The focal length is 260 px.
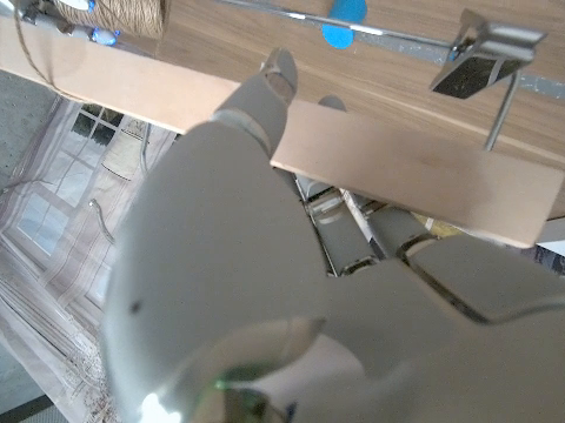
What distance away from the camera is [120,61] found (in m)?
0.145

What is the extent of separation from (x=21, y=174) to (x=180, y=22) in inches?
27.33

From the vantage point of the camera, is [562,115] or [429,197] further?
[562,115]

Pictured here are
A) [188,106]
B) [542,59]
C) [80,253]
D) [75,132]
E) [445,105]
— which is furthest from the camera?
[75,132]

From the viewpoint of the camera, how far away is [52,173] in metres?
0.737

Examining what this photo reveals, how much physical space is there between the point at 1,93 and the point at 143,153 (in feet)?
1.545

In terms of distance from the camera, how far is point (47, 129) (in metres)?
0.779

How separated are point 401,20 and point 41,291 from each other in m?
0.931

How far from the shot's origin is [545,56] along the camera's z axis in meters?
0.274

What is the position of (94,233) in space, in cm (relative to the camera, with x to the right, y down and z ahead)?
(-49.9, 5.3, 66.2)

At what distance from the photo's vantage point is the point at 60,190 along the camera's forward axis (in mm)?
714

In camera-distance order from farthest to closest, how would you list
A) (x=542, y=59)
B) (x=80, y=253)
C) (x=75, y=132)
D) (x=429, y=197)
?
1. (x=75, y=132)
2. (x=80, y=253)
3. (x=542, y=59)
4. (x=429, y=197)

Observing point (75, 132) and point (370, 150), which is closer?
point (370, 150)

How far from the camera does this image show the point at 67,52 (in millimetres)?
152

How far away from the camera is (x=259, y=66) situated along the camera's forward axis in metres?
0.521

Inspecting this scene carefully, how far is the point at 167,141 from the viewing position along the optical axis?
0.677 m

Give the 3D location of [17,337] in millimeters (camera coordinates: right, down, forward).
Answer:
(-690, 302, 628)

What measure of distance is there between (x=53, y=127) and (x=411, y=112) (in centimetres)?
98.2

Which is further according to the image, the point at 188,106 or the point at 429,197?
the point at 188,106

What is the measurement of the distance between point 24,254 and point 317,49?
901mm

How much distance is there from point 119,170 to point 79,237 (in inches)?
7.77

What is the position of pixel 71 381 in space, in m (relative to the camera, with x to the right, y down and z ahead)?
(-0.501, 0.371, 0.578)

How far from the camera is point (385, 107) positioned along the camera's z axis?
0.448m
